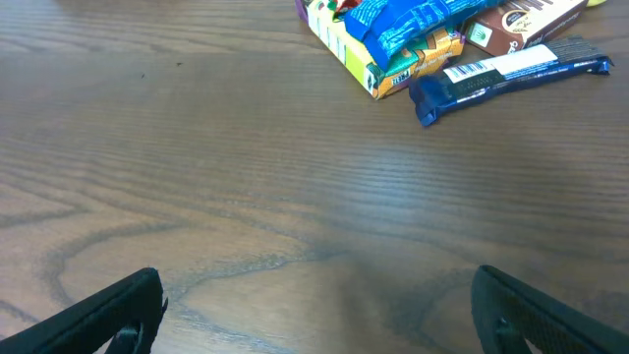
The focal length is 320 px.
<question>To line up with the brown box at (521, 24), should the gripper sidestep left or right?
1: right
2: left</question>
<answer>1: right</answer>
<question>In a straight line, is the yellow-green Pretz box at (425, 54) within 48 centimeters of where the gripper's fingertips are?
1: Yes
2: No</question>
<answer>1: Yes</answer>
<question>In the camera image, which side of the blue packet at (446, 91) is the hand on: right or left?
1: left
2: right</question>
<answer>1: left</answer>
